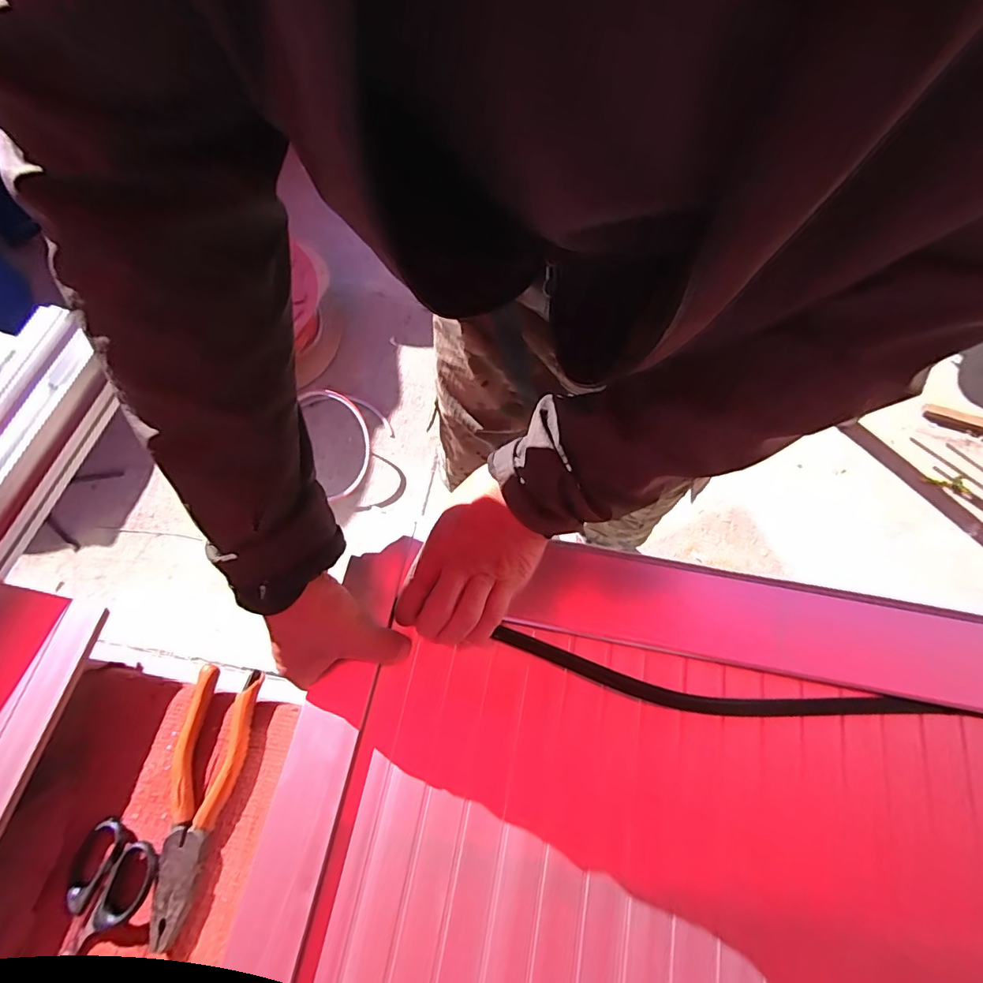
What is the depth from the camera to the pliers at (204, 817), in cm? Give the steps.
Edges: (253, 673), (160, 955)
Physical size parallel to the image plane ~ 21.0 cm
Apparent size = sqrt((253 - 160)**2 + (955 - 673)**2) = 297 px
Focal length ~ 500 px
Distance from the camera = focal length * physical size / apparent size = 500 * 21.0 / 297 = 35.4 cm
